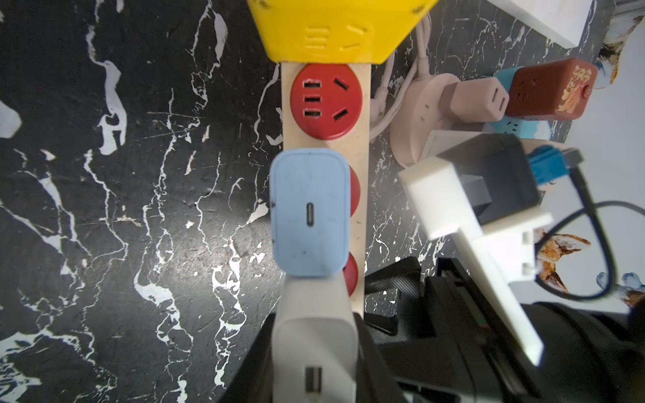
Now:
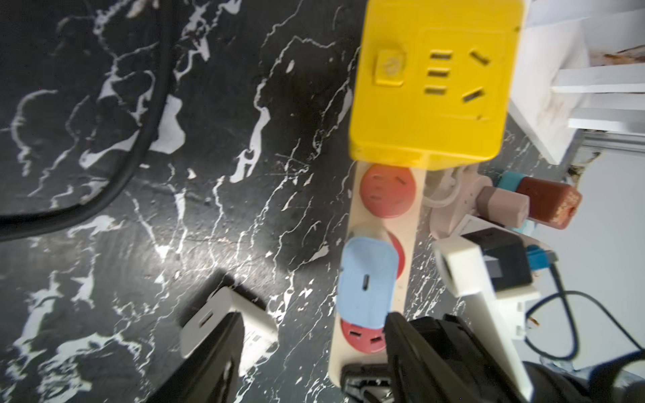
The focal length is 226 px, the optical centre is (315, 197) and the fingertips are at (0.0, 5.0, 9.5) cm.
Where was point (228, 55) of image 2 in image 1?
[28, 9]
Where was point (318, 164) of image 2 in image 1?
[212, 113]
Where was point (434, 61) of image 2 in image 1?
out of view
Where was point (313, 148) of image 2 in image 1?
[196, 96]
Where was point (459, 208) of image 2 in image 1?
[416, 127]
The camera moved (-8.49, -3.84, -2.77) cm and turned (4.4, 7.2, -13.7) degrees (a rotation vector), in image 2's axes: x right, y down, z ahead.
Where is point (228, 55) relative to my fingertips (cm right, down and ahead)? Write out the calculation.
Same point in image 1: (28, 9)
Lens distortion: small
Corrected for the turn = (28, 9) rotated by (-4.4, -7.2, 13.7) degrees = (29, -61)
Shift in x = 29 - 228 = -199 px
Pixels from centre = 29 - 315 = -286 px
Depth = (focal length × move right - pixels from centre × move ahead) / shift = (226 × (-8.49) - (-286) × (-2.77)) / (-199) = (-1918.74 - 792.22) / (-199) = -2710.96 / (-199) = 13.6 cm
Right of the camera ≈ -5.3 cm
Down from the camera ≈ -8.0 cm
Offset = (right, down, depth) - fingertips = (-5.3, -8.0, 13.6) - (0.0, 5.0, 9.5) = (-5.3, -13.0, 4.1) cm
Is that point where the fingertips would close? no
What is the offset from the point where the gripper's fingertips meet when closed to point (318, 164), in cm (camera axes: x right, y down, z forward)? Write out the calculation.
Same point in image 1: (212, 113)
Lens distortion: small
Corrected for the turn = (212, 113) rotated by (-4.4, -7.2, 13.7) degrees = (202, 102)
Shift in x = 202 - 318 = -116 px
Pixels from centre = 202 - 315 = -113 px
Depth = (focal length × move right - pixels from centre × move ahead) / shift = (226 × (-8.49) - (-113) × (-2.77)) / (-116) = (-1918.74 - 313.01) / (-116) = -2231.75 / (-116) = 19.2 cm
Right of the camera = (x - centre x) × depth / focal length = (318 - 315) × 19.2 / 226 = 0.3 cm
Down from the camera = (y - centre y) × depth / focal length = (164 - 197) × 19.2 / 226 = -2.8 cm
Offset = (right, down, depth) - fingertips = (0.3, -2.8, 19.2) - (0.0, 5.0, 9.5) = (0.3, -7.8, 9.7) cm
Is that point where the fingertips would close? no
